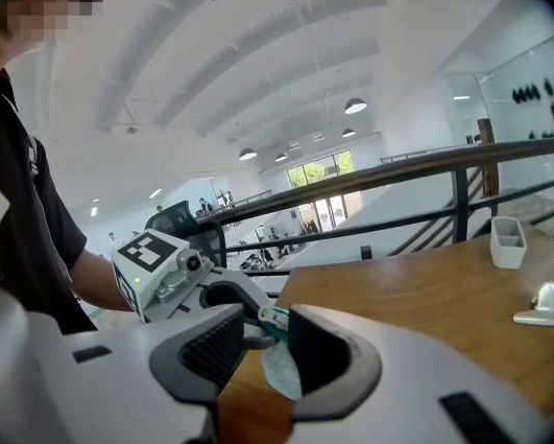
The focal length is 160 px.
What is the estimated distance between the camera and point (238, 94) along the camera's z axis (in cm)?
336.3

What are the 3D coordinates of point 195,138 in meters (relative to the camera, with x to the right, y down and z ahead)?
(-2.601, -2.740, 4.375)

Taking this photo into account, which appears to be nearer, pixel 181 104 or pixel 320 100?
pixel 181 104

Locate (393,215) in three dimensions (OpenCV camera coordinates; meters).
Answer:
(1.536, -0.087, 1.825)

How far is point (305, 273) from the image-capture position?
1.859ft

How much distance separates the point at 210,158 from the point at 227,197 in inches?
67.11

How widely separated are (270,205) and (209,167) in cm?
545.4

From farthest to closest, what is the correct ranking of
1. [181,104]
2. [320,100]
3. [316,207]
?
1. [316,207]
2. [320,100]
3. [181,104]

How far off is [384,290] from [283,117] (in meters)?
5.876

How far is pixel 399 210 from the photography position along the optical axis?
5.832 feet

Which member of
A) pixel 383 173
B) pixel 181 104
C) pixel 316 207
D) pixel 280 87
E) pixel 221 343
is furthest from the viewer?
pixel 316 207

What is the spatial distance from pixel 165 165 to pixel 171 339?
517.5 cm

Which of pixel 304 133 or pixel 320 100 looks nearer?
pixel 320 100

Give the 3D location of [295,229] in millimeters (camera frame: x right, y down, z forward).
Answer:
(808, 312, 6716)

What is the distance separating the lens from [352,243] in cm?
222.3

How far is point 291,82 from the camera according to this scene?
325.7 cm

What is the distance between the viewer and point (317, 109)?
4.644m

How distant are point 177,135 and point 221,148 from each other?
6.177 ft

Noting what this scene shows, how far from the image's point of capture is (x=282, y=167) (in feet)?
22.218

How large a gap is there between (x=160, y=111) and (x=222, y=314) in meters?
4.564

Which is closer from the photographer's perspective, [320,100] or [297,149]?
[320,100]

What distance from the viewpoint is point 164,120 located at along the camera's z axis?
302.3 centimetres

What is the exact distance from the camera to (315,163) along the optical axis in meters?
6.166
